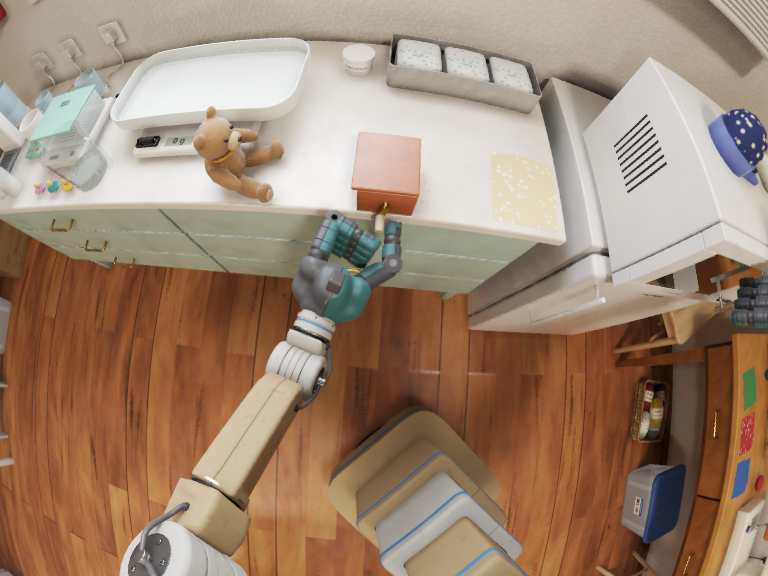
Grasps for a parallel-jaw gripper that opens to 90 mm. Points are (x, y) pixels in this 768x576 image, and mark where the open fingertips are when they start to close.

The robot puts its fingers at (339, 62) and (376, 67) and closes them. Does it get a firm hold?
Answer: Yes

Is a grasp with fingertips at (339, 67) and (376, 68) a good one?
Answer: Yes

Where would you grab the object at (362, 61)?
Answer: [[339, 62], [377, 63]]

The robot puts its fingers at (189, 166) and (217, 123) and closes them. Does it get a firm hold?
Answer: No

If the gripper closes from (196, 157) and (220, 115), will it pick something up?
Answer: Yes

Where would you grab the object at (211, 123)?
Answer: [[198, 158], [220, 115]]

